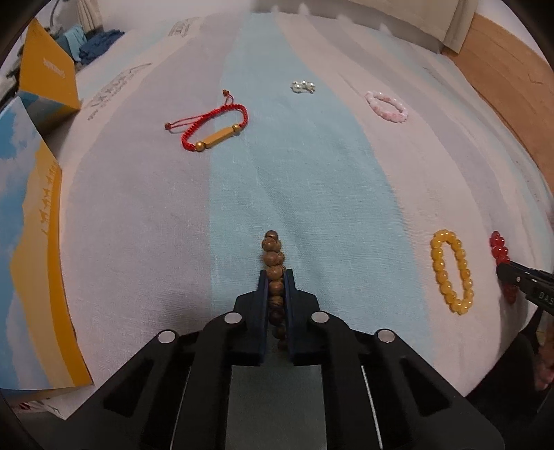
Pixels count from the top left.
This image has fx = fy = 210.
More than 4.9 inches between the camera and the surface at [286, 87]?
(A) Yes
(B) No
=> (A)
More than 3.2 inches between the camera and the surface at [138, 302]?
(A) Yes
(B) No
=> (A)
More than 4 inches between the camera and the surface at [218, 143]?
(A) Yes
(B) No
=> (A)
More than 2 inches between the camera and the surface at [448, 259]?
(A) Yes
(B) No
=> (A)
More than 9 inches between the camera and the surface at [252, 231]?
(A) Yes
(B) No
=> (B)
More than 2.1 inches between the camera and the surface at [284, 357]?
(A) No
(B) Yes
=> (B)
